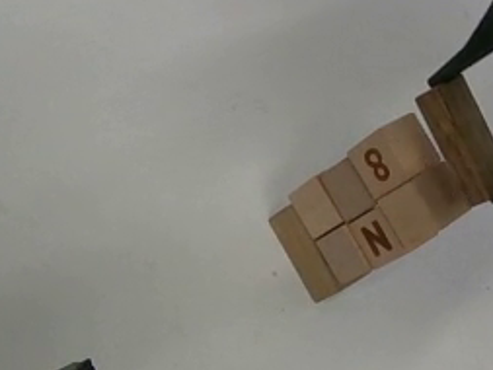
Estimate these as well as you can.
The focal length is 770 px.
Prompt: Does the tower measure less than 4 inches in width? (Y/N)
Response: Y

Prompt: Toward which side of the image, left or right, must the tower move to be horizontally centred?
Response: left

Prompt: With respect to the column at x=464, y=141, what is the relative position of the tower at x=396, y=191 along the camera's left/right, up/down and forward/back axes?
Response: 1.2 inches left / 0.8 inches down / 0.9 inches forward

